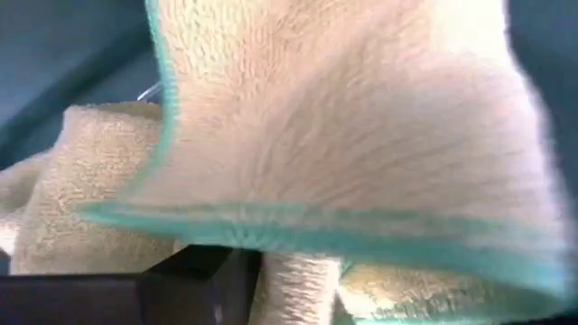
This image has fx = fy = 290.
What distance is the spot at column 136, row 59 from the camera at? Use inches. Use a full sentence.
From the lens, the spot at column 136, row 59 is about 4.9 inches away.
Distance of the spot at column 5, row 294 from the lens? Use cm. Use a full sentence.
The camera sees the spot at column 5, row 294 at a depth of 3.5 centimeters.
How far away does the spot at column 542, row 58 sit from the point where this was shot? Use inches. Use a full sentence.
The spot at column 542, row 58 lies at roughly 5.2 inches from the camera.
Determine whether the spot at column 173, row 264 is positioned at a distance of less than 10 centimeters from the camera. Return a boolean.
true
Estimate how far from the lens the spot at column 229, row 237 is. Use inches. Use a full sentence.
The distance between the lens and the spot at column 229, row 237 is 3.0 inches.
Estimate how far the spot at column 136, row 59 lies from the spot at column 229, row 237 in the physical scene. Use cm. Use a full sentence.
The actual distance between the spot at column 229, row 237 and the spot at column 136, row 59 is close to 9.6 centimeters.
